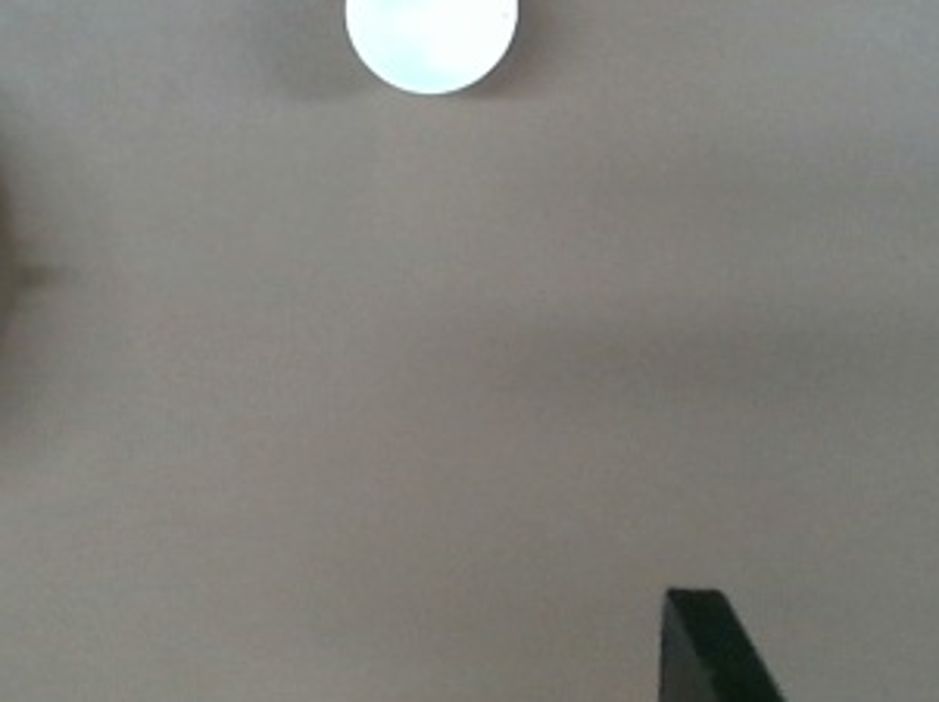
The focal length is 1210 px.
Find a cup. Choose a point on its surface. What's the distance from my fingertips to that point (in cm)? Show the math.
Where the fingertips would meet: pixel (305, 654), depth ≈ 16.4 cm
Cup: pixel (432, 10), depth ≈ 57.2 cm
Ahead = object depth − fingertip depth = 57.2 − 16.4 = 40.8 cm
Right of the fingertips ≈ 3.4 cm
Down from the fingertips ≈ -15.0 cm
Straight-line distance = √(ahead² + right² + down²) = √(40.8² + 3.4² + (-15.0)²) = 43.6 cm
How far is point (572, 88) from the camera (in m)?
0.638
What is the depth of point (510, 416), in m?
0.655
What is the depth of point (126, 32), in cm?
63.5
